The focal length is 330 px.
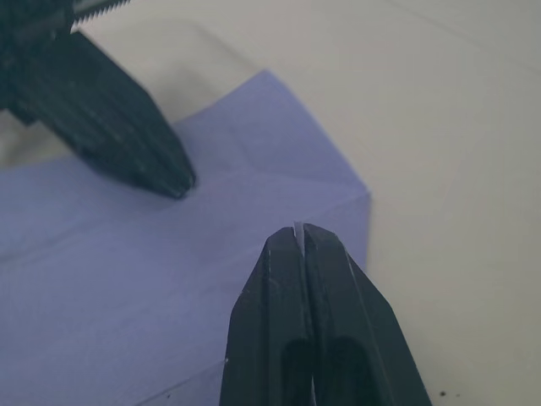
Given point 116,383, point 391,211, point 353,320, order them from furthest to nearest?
point 391,211 > point 116,383 > point 353,320

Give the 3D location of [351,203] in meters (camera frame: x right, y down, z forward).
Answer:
(0.030, 0.001, 0.124)

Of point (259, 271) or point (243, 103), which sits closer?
point (259, 271)

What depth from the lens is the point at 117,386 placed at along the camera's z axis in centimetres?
8.7

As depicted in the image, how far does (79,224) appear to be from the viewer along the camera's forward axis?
0.122 m

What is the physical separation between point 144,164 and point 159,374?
65 mm

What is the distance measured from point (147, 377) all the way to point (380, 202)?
0.094m

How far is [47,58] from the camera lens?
0.366 feet

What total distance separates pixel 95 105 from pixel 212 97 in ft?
0.199

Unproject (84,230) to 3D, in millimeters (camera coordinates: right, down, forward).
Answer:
(-68, 11, 120)

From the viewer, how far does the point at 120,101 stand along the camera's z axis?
4.58 inches

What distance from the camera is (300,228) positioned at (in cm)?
8.9

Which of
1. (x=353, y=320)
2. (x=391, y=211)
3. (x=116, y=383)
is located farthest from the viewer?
(x=391, y=211)

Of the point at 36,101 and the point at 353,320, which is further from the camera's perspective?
the point at 36,101

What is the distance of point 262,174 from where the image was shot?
5.22 inches

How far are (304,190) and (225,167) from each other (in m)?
0.034

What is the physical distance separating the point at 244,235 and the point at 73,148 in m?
0.067

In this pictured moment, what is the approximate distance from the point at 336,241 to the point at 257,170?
0.061 m

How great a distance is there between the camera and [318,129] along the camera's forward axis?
5.68 inches

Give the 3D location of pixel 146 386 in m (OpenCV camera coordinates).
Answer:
(-0.033, 0.049, 0.086)

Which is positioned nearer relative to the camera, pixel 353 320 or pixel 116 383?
pixel 353 320

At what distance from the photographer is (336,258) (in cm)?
7.4

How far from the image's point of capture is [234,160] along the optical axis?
0.137 m
